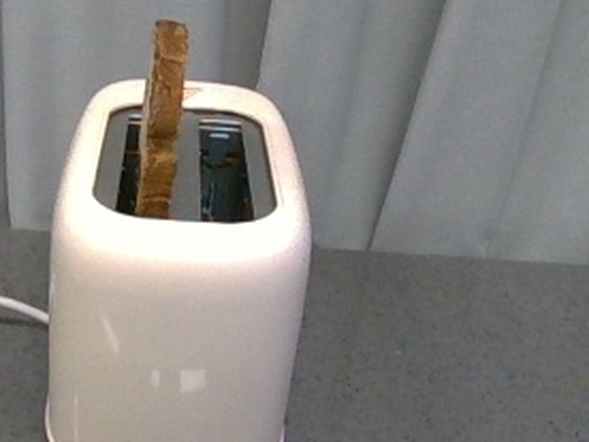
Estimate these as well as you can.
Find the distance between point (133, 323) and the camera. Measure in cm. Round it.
39 centimeters from the camera.
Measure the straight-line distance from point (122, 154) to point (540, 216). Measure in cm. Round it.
Roughly 41 centimeters.
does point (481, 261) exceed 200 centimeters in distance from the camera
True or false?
false
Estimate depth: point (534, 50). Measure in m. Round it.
Roughly 0.65 meters.
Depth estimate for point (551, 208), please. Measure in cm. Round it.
About 73 centimeters from the camera.
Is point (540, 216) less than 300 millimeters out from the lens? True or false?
false
